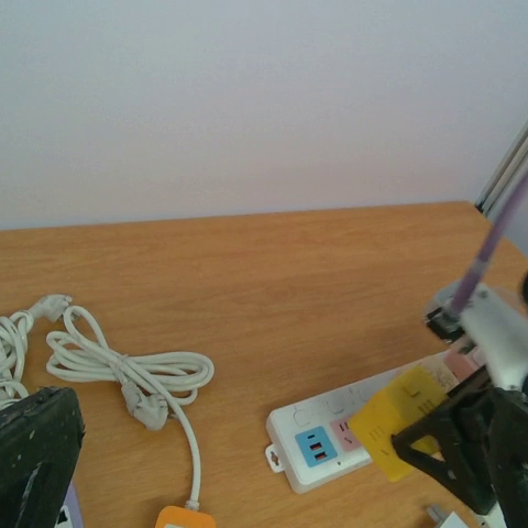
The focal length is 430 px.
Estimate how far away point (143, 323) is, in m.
0.52
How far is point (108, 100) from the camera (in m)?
0.52
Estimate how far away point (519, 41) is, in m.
0.67
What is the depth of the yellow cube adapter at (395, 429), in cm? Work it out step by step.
True size ≈ 8.0 cm
Edge pixels: (370, 453), (442, 387)
Apparent size = √((442 - 370)² + (453 - 387)²) = 98 px
Depth = focal length × true size / apparent size = 430 × 8.0 / 98 = 35.1 cm
